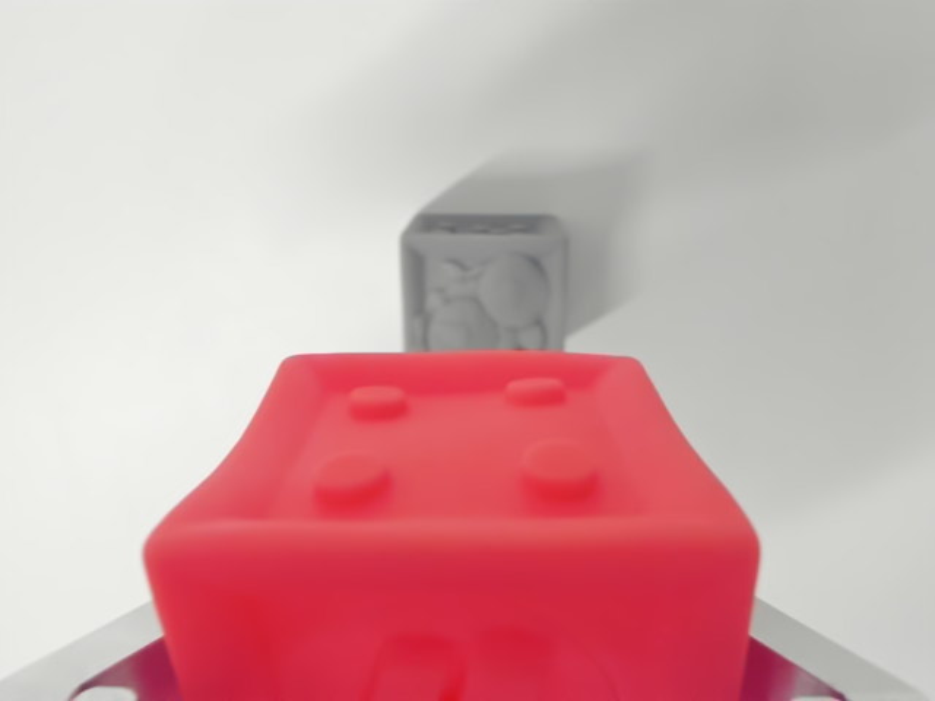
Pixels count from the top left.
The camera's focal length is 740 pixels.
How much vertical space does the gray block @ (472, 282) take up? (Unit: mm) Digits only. 51
